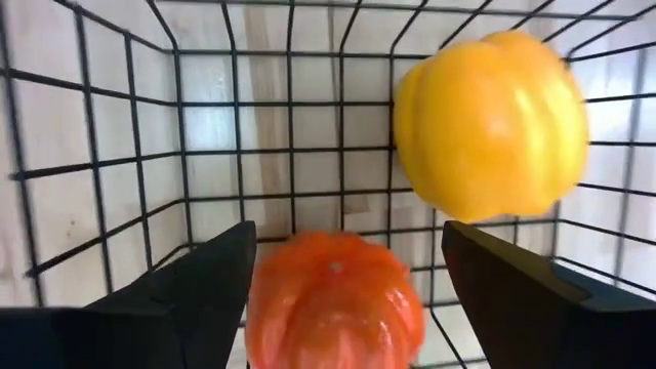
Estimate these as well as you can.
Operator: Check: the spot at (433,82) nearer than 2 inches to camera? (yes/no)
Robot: No.
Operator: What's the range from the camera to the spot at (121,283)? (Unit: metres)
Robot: Depth: 0.183 metres.
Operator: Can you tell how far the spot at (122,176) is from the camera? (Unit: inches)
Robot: I'd say 6.9 inches.
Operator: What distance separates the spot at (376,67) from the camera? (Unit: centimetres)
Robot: Estimated at 18.7 centimetres.
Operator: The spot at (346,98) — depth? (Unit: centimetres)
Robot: Somewhere near 18.7 centimetres.
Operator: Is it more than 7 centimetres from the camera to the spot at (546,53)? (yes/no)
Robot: Yes.
